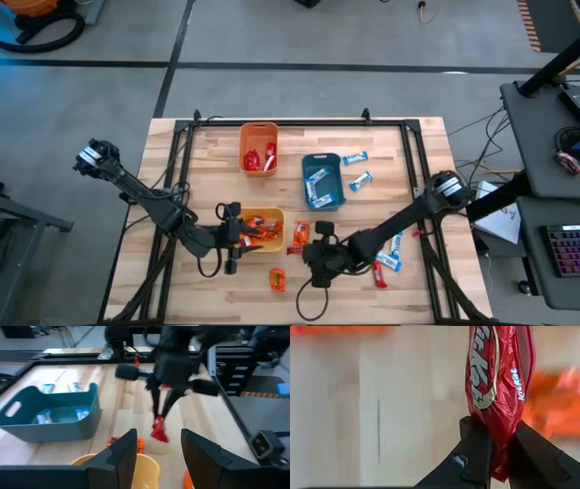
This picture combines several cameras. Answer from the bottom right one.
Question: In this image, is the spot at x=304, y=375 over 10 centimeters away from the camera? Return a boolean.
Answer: True

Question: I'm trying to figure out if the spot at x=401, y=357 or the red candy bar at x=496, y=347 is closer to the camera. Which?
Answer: The red candy bar at x=496, y=347

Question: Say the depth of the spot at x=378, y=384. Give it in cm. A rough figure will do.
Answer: Approx. 18 centimeters

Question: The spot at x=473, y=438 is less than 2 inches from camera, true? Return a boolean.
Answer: False

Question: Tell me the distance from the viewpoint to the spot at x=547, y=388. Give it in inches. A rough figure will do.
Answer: Approx. 7 inches

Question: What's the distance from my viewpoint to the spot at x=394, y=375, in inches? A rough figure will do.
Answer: Approx. 7 inches

